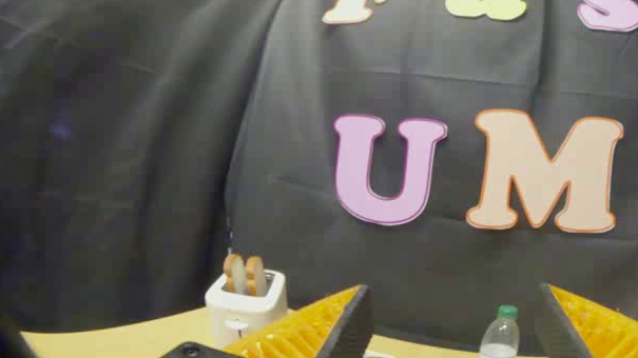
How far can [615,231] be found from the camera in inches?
20.84

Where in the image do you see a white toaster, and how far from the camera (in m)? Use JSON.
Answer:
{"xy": [245, 304], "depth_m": 0.552}

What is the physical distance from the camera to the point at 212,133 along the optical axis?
108.4cm

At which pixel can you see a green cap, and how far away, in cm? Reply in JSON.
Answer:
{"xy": [508, 313], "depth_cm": 44.1}

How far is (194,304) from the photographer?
1036mm

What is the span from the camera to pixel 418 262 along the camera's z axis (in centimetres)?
77.7

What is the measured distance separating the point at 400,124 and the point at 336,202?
285mm

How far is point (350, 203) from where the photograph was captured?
0.888 metres

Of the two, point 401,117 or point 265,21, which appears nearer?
point 401,117

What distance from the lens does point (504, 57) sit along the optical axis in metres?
0.724

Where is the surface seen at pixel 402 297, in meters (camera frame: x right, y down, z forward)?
(0.181, 0.335, 0.790)

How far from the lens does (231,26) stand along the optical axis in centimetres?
111.4

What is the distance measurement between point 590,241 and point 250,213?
0.936 meters

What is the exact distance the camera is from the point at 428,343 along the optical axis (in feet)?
2.409

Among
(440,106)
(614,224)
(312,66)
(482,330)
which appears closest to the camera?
(614,224)

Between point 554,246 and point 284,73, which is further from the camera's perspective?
point 284,73

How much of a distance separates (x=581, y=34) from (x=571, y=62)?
11.3 cm

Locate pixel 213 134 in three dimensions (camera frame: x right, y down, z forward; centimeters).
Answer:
(-35.4, -15.1, 108.6)

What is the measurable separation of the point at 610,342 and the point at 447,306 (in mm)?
748
